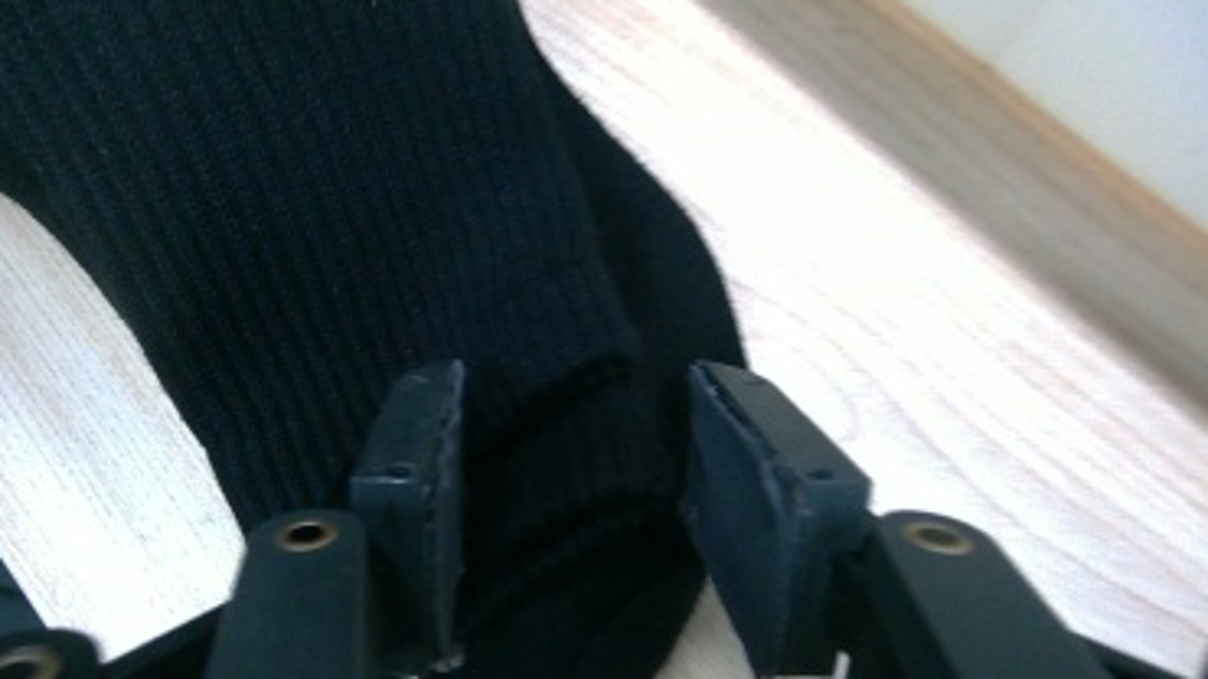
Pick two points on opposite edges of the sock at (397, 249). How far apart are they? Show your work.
Physical size ≈ 7.8 cm
Endpoints: (183, 417), (576, 109)
Size in the image = √((576 - 183)² + (417 - 109)²) = 499 px
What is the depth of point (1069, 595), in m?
0.113
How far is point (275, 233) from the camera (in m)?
0.095
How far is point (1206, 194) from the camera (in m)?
0.111
